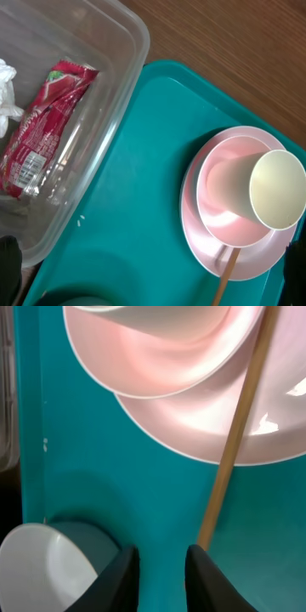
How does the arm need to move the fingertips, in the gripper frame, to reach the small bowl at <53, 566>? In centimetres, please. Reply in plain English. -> Your fingertips get to the small bowl at <53, 566> if you move the hand 10.3 cm to the left, 13.1 cm down and 12.2 cm forward.
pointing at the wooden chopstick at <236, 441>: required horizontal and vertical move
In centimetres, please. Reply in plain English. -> For a straight-on approach to the wooden chopstick at <236, 441>, shift the end effector 4.3 cm to the right and 1.4 cm up.
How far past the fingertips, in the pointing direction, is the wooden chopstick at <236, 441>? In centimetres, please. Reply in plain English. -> The remaining forward travel before the fingers are even with the wooden chopstick at <236, 441> is 7.5 cm.
